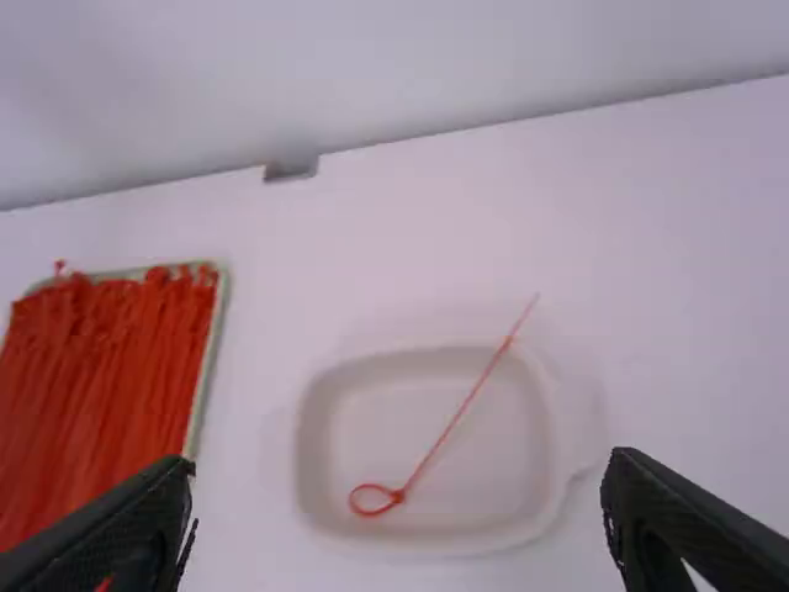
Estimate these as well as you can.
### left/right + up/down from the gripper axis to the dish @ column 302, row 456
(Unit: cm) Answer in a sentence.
Go 7.1 centimetres left and 18.8 centimetres down.

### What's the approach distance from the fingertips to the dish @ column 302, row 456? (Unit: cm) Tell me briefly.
Still 20.2 centimetres.

